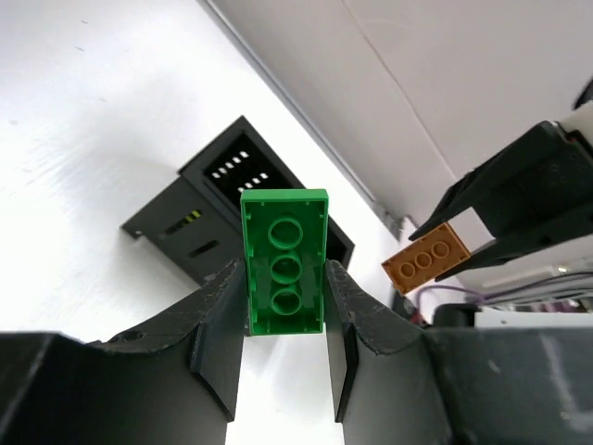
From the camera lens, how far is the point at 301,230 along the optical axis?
13.1 cm

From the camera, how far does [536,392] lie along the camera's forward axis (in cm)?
3.0

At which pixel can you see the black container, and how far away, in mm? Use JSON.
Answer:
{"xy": [186, 209], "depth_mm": 303}

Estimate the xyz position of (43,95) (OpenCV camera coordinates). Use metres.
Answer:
(-0.249, -0.129, 0.349)

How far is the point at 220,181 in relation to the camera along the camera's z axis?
400 millimetres

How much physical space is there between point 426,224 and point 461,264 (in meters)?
0.039

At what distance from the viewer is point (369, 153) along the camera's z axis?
28.72 inches

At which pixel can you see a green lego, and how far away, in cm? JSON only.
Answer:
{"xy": [284, 262], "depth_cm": 14.5}

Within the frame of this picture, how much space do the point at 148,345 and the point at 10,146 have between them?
1.153ft

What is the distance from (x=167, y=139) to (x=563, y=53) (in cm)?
57.0

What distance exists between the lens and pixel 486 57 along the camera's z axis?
21.79 inches

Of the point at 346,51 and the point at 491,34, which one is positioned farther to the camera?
the point at 346,51

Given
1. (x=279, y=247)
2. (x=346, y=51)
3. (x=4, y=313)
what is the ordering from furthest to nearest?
(x=346, y=51) > (x=4, y=313) > (x=279, y=247)

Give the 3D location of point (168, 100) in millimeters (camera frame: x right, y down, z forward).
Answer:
(-165, -159, 453)

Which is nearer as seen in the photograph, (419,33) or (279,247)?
(279,247)

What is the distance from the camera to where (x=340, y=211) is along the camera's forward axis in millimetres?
645

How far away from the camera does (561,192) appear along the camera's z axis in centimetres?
25.0

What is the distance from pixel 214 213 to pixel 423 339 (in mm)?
271

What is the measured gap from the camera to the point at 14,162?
0.314 meters
